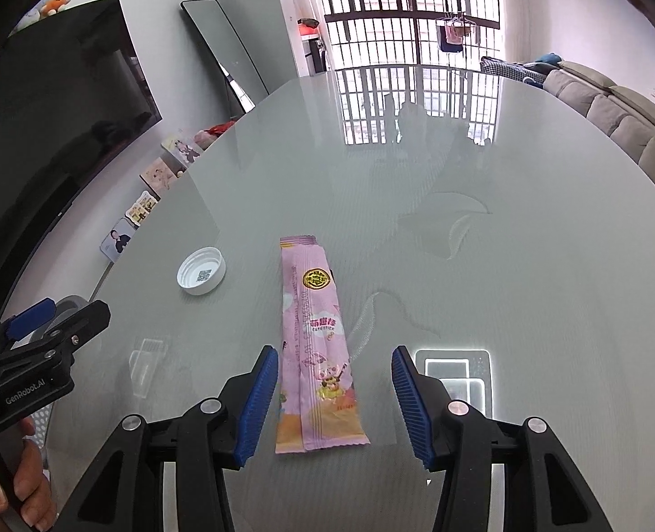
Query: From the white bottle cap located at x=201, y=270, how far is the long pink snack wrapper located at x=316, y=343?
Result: 12.1 centimetres
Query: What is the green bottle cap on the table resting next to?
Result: The cap is white, not green; it's left of the pink packet.
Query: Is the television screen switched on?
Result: No, it's dark.
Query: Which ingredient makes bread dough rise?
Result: Yeast
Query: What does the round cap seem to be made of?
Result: It seems to be made of plastic.
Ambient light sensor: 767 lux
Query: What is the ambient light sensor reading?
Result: 767 lux
